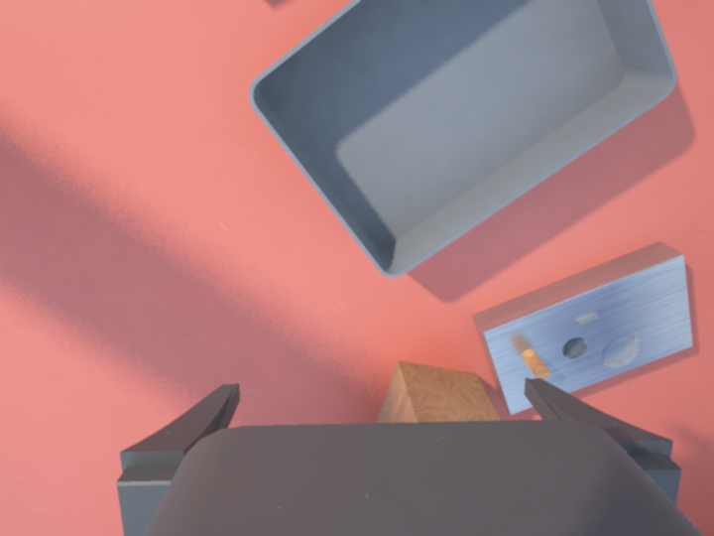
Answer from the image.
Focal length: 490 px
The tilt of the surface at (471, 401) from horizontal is 90°.
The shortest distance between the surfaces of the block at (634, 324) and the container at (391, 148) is 7.5 centimetres.
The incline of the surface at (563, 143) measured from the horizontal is 90°.
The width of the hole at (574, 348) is 1.7 centimetres.
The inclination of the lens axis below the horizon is 64°.
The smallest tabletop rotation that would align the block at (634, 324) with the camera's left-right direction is 22°.
